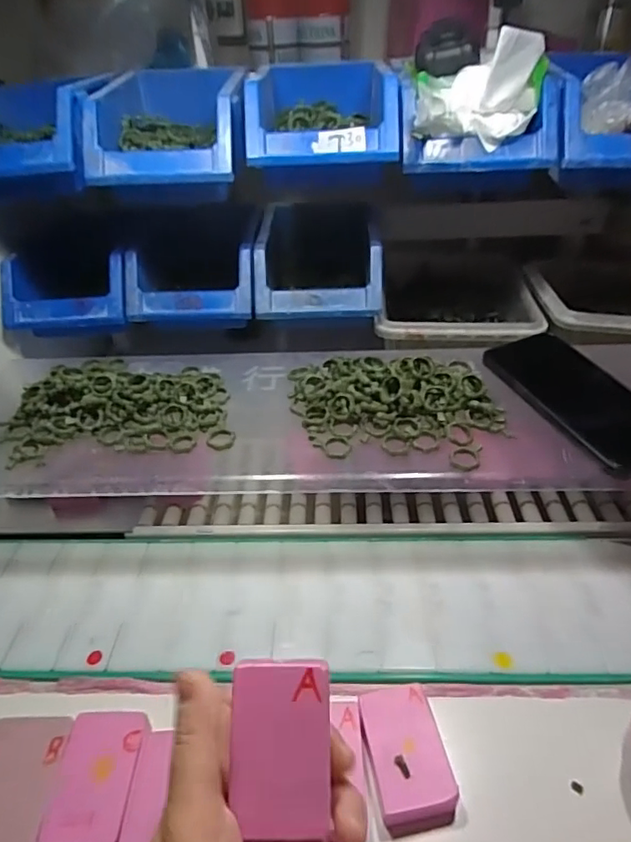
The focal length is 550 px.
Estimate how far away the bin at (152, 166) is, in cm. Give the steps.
Edge pixels: (81, 127), (234, 127)
True span ≈ 14.1 cm
Span in pixels = 234 - 81 = 153 px
Depth = focal length · true span / span in pixels = 550 · 14.1 / 153 = 50.7 cm
